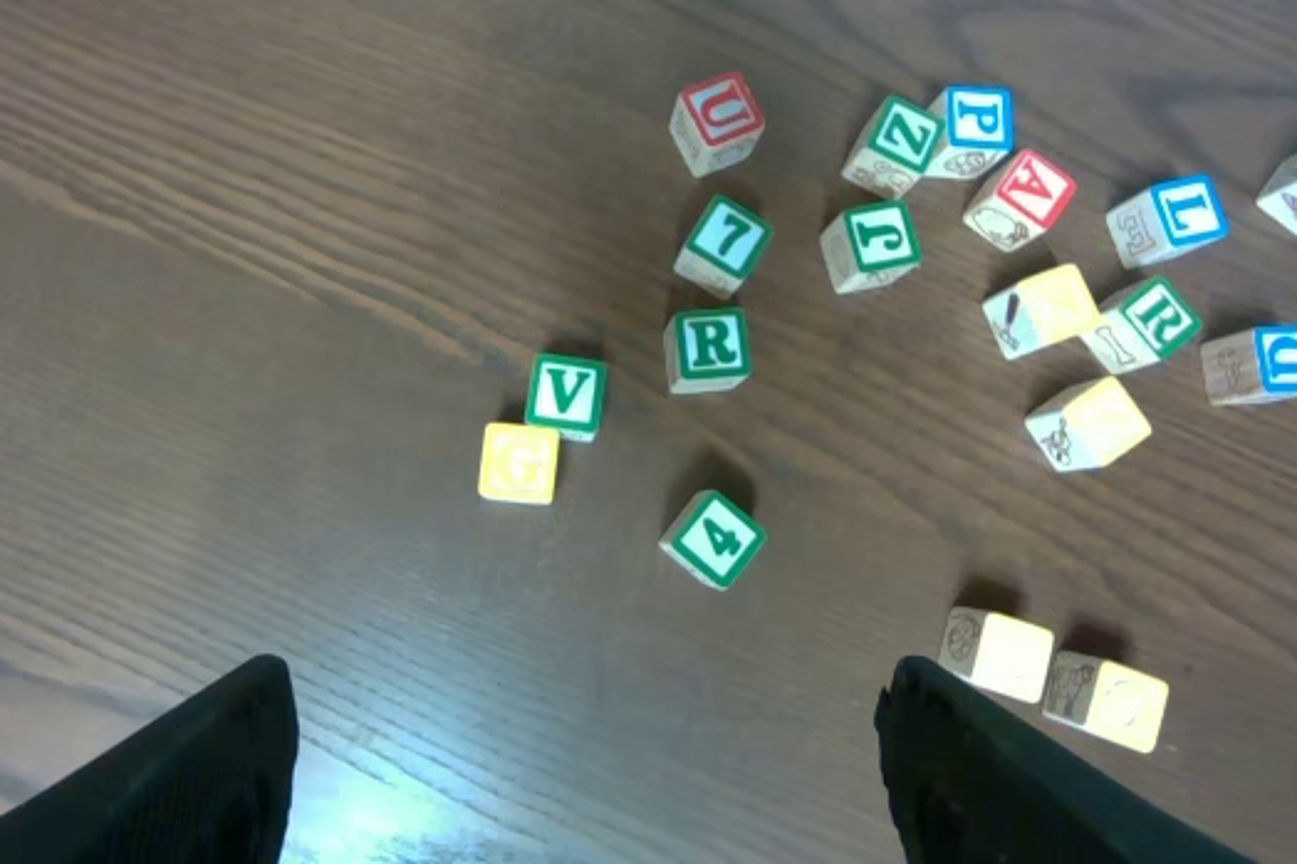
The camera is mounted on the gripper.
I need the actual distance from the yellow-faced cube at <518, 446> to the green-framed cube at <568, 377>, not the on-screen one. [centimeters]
3.5 cm
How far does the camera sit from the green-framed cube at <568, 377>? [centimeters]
33.4 cm
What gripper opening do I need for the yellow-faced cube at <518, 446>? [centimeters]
3.0 cm
